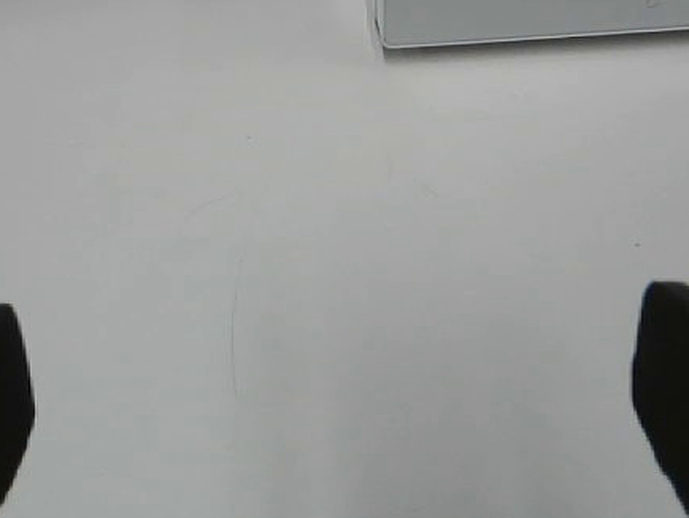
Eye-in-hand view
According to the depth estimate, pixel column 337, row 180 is 0.48 metres from the camera.
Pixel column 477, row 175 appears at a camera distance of 0.47 metres.
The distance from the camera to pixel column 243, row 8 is 0.58 metres.
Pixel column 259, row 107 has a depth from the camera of 0.52 metres.
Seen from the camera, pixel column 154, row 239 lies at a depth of 0.46 metres.
